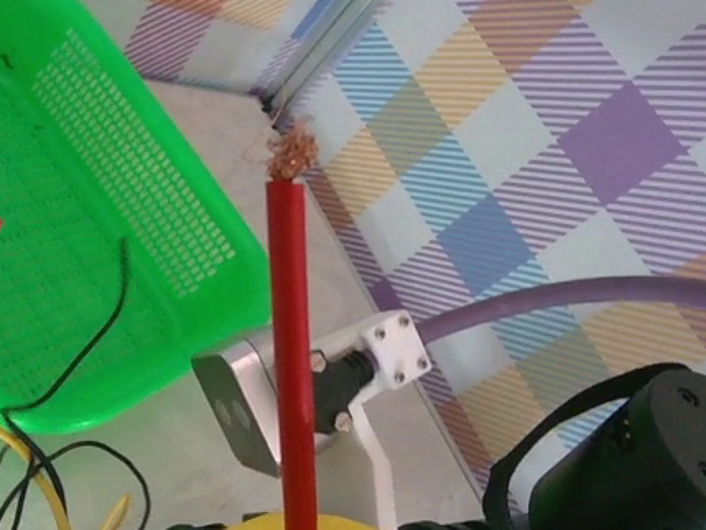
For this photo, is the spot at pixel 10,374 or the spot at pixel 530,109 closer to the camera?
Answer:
Of the spot at pixel 10,374 and the spot at pixel 530,109, nearest the camera position is the spot at pixel 10,374.
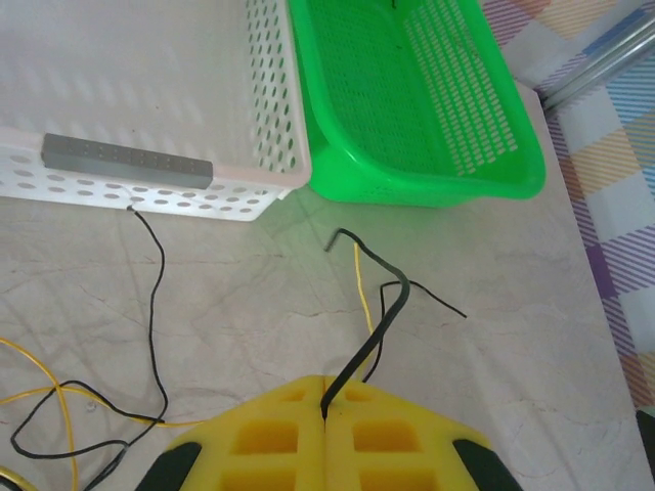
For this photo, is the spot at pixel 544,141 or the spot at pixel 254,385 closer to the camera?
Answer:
Of the spot at pixel 544,141 and the spot at pixel 254,385, nearest the camera position is the spot at pixel 254,385.
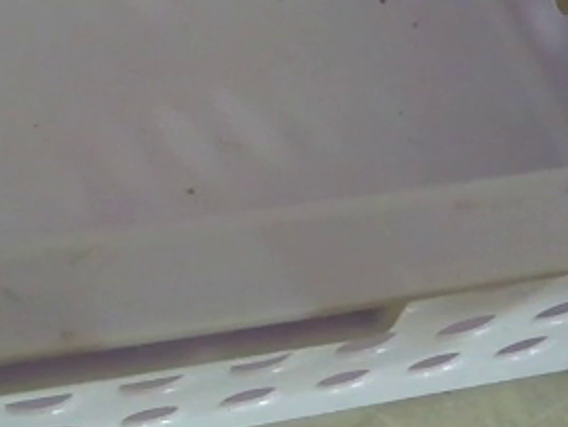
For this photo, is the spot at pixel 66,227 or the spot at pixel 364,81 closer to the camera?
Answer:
Of the spot at pixel 66,227 and the spot at pixel 364,81, nearest the camera position is the spot at pixel 66,227.
